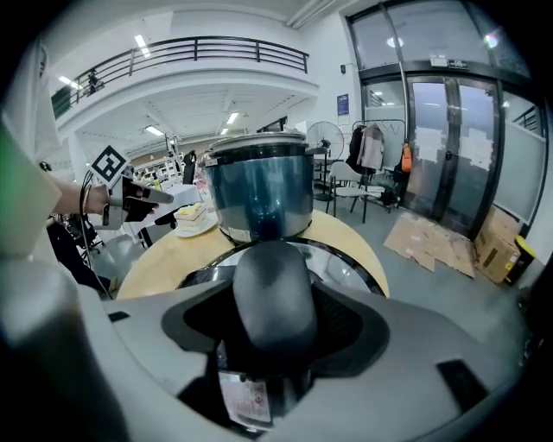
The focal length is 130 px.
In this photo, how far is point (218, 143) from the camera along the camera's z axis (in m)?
0.19

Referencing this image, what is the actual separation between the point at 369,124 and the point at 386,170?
37.16 inches

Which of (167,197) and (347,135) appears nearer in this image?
(167,197)

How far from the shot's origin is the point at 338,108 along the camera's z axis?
2.12m

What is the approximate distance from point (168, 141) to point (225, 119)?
3253mm

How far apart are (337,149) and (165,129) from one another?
518.2 centimetres

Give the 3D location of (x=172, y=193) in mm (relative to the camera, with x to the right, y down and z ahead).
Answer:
(-834, -207, 900)

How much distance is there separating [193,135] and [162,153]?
175.2 centimetres

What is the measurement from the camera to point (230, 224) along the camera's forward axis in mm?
247

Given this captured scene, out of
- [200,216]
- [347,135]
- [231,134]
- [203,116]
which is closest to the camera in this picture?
[200,216]

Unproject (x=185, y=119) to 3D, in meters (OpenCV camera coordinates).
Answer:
(-2.935, -3.287, 3.175)

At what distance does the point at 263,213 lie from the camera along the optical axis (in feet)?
0.75

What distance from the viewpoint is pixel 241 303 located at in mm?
92

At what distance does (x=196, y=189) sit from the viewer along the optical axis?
102.5 cm

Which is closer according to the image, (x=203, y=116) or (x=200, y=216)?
(x=200, y=216)

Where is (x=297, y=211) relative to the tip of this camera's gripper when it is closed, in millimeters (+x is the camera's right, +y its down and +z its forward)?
(52, -67, 147)

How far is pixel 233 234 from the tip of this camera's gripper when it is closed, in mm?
167

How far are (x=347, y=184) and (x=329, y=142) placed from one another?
95.5cm

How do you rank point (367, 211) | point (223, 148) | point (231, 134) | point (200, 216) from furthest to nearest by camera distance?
point (231, 134) > point (367, 211) > point (200, 216) > point (223, 148)

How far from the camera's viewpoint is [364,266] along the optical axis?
200 millimetres

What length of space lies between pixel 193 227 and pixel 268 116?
5.75 metres

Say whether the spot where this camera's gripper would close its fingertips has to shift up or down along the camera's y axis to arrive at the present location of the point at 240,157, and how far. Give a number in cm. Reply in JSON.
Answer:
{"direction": "up", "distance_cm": 14.6}

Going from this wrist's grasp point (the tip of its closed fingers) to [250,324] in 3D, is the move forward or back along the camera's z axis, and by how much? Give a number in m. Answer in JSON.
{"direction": "back", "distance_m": 0.020}

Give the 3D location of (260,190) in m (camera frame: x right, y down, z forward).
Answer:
(-0.023, -0.047, 0.208)

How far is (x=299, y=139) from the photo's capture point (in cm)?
20.8

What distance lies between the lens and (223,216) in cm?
25.0

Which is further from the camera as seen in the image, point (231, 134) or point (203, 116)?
point (231, 134)
